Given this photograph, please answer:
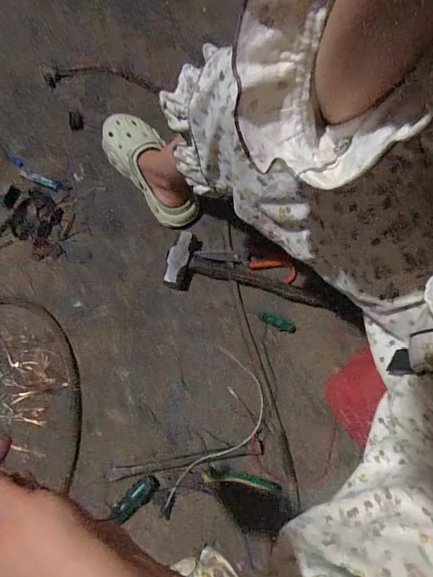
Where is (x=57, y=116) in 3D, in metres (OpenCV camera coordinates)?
(-0.326, -0.353, 0.797)

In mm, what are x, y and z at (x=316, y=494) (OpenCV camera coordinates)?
(170, 350, 661)

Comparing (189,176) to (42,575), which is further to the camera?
(189,176)

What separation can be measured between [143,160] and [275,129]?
466mm

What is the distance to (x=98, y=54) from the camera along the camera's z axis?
0.757 meters

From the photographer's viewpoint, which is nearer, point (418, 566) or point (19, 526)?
point (19, 526)

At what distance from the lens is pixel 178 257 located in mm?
721

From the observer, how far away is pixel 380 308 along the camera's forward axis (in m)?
0.458

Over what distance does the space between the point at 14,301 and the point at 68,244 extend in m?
0.144

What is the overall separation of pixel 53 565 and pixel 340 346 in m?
0.606

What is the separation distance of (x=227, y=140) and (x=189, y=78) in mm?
102

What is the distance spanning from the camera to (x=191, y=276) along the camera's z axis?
2.394 feet

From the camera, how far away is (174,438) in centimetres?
68.1

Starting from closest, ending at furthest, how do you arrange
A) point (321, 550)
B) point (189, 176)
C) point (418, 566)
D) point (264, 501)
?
point (418, 566) → point (321, 550) → point (189, 176) → point (264, 501)

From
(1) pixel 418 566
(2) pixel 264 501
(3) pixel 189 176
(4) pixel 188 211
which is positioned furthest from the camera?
(4) pixel 188 211

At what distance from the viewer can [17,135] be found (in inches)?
30.71

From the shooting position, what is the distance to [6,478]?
25.6cm

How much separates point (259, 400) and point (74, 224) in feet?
1.613

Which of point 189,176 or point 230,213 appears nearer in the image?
point 189,176

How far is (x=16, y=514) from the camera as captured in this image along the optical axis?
9.18 inches

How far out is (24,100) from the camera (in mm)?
757

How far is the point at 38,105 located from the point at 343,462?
88.6 cm

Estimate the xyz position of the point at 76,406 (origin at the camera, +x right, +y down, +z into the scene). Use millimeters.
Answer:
(-246, 207, 683)
